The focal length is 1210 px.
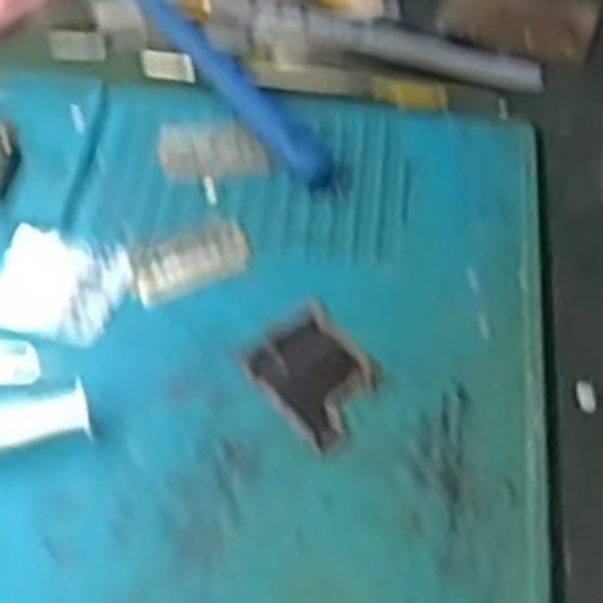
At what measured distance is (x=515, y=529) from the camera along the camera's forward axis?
342 mm

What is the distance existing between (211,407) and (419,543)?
0.240ft

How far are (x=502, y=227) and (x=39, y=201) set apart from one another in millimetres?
158

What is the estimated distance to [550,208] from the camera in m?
0.413

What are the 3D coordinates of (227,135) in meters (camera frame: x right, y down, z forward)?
(-0.026, -0.059, 0.430)

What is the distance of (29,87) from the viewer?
44.2 centimetres

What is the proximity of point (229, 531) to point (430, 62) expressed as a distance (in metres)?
0.200

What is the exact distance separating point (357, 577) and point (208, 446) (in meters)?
0.058

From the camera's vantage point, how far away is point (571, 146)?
428mm

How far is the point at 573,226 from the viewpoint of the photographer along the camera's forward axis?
1.341 ft

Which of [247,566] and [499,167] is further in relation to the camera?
[499,167]

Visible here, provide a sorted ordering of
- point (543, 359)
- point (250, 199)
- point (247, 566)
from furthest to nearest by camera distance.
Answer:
point (250, 199)
point (543, 359)
point (247, 566)

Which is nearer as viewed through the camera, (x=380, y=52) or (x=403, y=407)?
(x=403, y=407)

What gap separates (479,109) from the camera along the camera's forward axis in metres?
0.438

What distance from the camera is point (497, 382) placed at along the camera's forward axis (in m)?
0.369

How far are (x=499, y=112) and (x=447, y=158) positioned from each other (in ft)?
0.101

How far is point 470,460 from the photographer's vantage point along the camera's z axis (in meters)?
0.354

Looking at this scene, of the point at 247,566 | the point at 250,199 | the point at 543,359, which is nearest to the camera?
the point at 247,566

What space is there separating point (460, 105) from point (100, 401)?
0.172 metres

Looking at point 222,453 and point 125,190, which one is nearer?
point 222,453

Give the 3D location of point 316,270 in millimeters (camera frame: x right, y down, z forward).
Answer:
(5, -10, 395)

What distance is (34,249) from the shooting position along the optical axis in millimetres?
397

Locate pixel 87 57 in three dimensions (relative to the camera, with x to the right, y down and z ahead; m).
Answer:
(-0.085, -0.097, 0.472)
